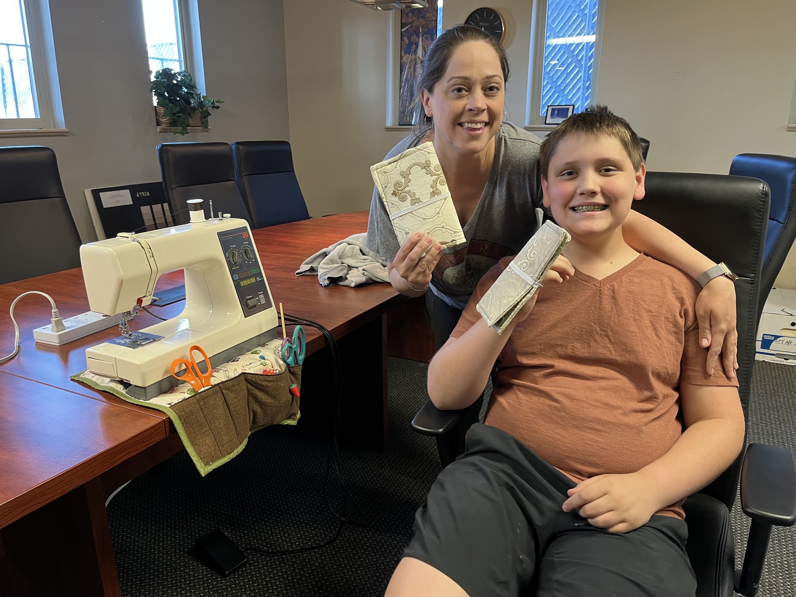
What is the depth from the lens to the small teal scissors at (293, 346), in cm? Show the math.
Opposite edges: (296, 325), (296, 365)
True size parallel to the image plane ≈ 8.5 cm
Apparent size = 365 - 325 = 40 px
Focal length ≈ 550 px
Distance = focal length × true size / apparent size = 550 × 8.5 / 40 = 116.9 cm
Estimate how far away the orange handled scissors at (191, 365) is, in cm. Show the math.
Opposite edges: (176, 358), (201, 389)
True size parallel to the image plane ≈ 7.1 cm
Apparent size = √((201 - 176)² + (389 - 358)²) = 40 px
Distance = focal length × true size / apparent size = 550 × 7.1 / 40 = 97.6 cm
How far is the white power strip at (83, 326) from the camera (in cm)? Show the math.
Opposite edges: (36, 341), (121, 313)
True size parallel to the image plane ≈ 20.5 cm
Apparent size = √((121 - 36)² + (341 - 313)²) = 89 px
Distance = focal length × true size / apparent size = 550 × 20.5 / 89 = 126.7 cm
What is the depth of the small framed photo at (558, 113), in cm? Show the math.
Opposite edges: (546, 112), (573, 112)
True size parallel to the image plane ≈ 21.9 cm
Apparent size = 573 - 546 = 27 px
Distance = focal length × true size / apparent size = 550 × 21.9 / 27 = 446.1 cm
